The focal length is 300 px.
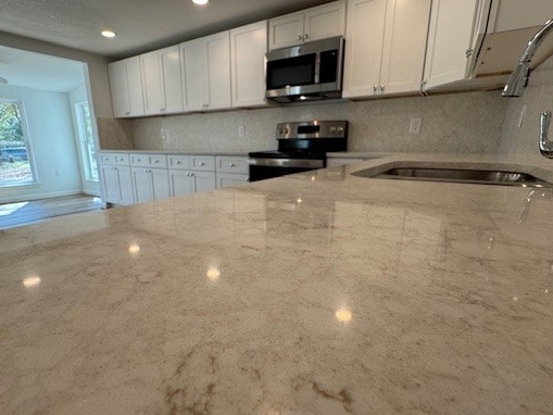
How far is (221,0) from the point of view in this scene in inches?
103

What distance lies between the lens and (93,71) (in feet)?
13.1

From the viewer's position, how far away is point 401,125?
2810 mm

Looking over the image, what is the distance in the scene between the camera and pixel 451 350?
9.1 inches

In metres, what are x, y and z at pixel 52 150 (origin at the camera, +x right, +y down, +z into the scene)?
(-4.63, -1.17, 5.95)

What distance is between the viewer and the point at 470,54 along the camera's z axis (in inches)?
73.6

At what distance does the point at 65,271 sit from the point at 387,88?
105 inches

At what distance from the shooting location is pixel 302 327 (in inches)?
9.8

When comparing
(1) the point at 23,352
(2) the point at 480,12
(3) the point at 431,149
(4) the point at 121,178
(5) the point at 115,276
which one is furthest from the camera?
(4) the point at 121,178

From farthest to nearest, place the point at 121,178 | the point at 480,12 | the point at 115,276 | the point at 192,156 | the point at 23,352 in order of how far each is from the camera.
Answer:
the point at 121,178, the point at 192,156, the point at 480,12, the point at 115,276, the point at 23,352

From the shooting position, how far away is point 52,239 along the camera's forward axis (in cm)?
44

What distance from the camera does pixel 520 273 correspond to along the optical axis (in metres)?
0.36

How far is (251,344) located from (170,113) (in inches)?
161

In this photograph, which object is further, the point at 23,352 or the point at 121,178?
the point at 121,178

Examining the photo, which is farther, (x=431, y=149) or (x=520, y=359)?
(x=431, y=149)

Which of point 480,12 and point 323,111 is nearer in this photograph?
point 480,12

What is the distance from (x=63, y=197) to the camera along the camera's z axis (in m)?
5.95

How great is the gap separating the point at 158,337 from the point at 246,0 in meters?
3.04

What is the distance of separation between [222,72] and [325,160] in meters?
1.56

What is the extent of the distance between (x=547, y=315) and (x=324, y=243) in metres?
0.24

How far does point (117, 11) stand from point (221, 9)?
943 mm

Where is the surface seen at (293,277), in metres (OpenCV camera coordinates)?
(0.02, 0.08, 0.34)

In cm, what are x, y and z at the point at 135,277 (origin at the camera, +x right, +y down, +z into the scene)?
(-16, 8, 33)
